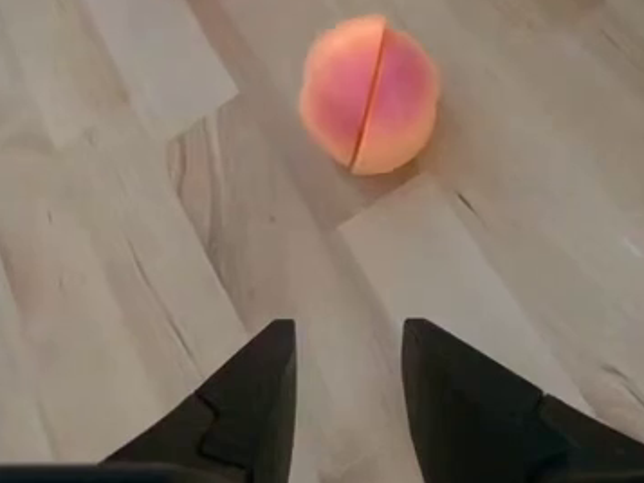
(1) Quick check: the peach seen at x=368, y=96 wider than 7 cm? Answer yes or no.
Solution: No
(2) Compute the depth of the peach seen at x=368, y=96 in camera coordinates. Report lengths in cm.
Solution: About 19.3 cm
